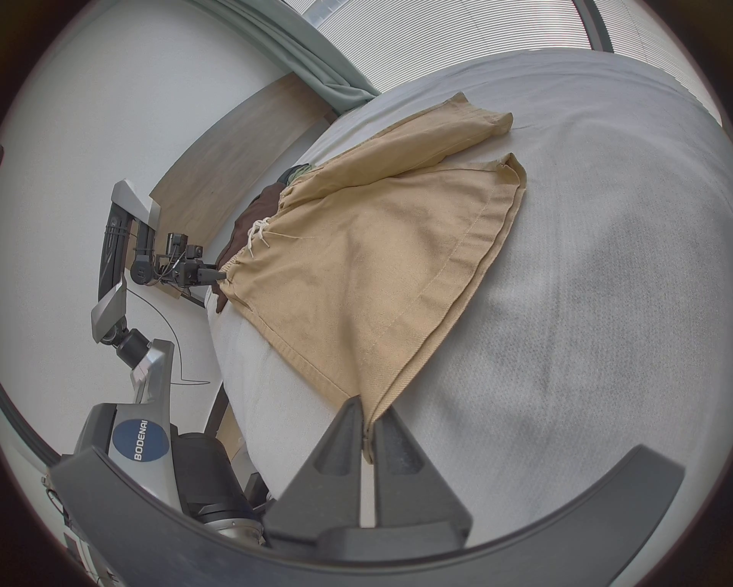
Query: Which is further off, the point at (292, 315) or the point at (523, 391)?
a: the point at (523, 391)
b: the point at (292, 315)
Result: b
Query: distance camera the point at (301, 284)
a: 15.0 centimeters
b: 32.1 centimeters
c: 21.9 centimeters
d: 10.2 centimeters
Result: c
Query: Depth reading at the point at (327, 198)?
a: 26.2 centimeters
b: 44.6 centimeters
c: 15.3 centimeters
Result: a
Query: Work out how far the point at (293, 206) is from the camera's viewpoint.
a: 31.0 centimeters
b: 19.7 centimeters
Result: a
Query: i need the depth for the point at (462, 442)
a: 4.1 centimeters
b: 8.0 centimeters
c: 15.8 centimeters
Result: b
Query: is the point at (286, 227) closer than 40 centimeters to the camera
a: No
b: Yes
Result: b
